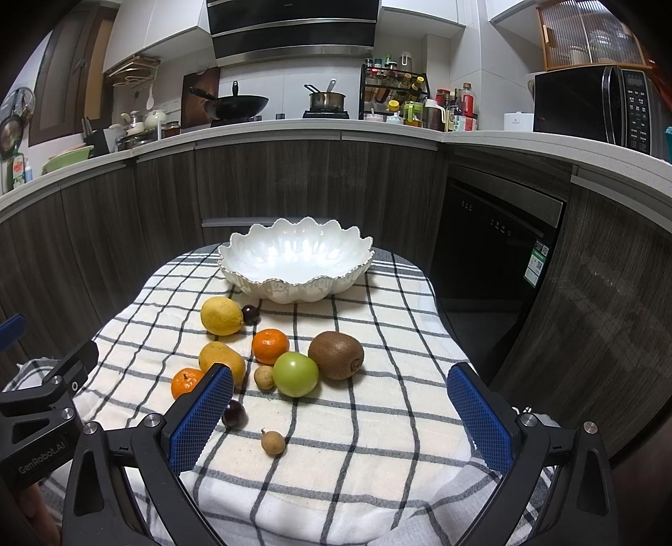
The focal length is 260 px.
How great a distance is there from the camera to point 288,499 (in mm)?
163

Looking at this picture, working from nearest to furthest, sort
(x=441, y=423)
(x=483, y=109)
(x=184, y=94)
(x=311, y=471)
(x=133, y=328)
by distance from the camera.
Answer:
(x=311, y=471) → (x=441, y=423) → (x=133, y=328) → (x=483, y=109) → (x=184, y=94)

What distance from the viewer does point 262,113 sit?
3.939 ft

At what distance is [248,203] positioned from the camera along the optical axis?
95.1 cm

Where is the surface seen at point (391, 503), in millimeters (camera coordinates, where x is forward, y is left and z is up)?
(163, -44, -183)

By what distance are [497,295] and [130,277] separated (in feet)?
4.759

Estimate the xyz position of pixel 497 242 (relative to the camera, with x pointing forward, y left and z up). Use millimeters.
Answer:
(542, -384, 113)

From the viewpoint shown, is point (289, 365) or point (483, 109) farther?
point (483, 109)

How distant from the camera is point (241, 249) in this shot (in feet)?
1.630

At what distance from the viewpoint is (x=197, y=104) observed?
110.5 cm

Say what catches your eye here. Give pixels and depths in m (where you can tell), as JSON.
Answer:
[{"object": "kiwi", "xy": [337, 355], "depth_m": 0.266}, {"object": "dishwasher", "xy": [496, 235], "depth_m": 0.545}, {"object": "wok", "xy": [235, 105], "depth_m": 0.876}, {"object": "lemon", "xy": [221, 315], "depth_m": 0.316}, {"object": "green apple", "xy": [295, 374], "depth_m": 0.246}, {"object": "mango", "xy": [221, 358]}]

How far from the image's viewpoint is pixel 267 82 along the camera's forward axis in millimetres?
1095

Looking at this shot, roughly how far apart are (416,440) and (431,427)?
0.077ft

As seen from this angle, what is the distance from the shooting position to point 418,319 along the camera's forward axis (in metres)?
0.394

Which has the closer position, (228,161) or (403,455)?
(403,455)

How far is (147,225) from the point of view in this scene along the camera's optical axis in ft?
3.195

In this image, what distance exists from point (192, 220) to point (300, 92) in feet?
3.055

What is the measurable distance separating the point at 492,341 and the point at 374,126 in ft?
2.547
